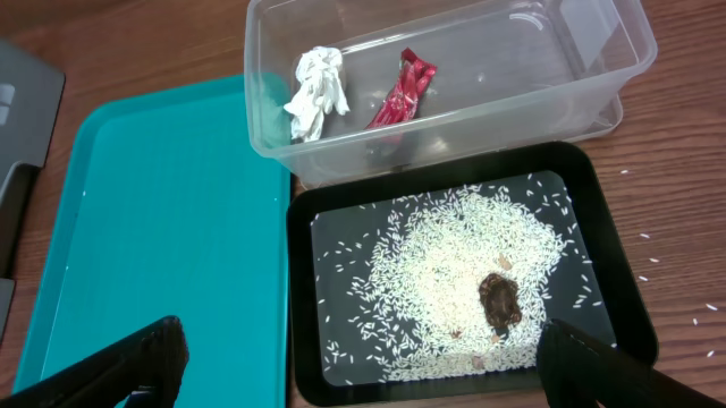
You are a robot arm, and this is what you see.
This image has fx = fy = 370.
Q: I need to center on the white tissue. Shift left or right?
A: Left.
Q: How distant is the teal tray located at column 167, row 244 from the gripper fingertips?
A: 38.6 cm.
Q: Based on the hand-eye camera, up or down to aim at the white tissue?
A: Up.
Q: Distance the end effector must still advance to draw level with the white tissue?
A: 33.1 cm.
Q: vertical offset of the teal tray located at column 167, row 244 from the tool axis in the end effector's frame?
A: Down by 14.3 cm.
